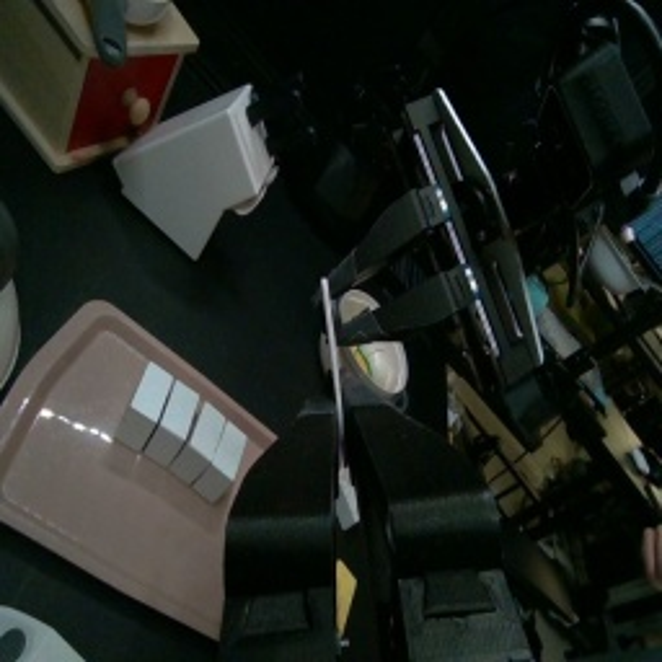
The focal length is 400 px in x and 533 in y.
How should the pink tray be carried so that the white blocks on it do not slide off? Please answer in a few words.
Keep it level and move slowly

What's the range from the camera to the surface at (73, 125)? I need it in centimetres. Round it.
37

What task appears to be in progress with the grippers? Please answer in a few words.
Handling a thin, flat object

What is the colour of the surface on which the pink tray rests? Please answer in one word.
Black

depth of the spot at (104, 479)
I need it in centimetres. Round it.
29

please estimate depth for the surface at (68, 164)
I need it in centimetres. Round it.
39

